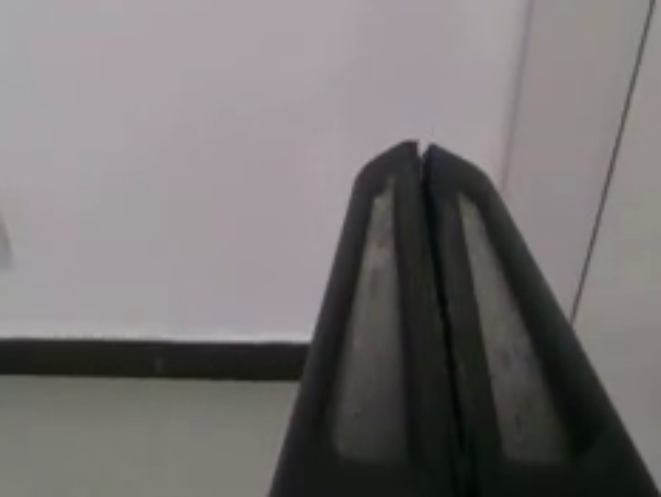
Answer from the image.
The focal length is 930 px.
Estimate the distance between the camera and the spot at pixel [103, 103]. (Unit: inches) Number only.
37.6
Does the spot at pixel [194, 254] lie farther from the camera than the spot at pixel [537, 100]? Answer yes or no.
Yes
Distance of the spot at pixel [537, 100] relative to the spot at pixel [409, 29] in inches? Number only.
5.9
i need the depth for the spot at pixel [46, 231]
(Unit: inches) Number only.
42.6
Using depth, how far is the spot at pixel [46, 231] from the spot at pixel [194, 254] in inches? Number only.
6.8
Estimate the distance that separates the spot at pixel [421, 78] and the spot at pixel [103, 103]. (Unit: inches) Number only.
13.0
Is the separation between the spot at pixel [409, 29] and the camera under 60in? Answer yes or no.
Yes
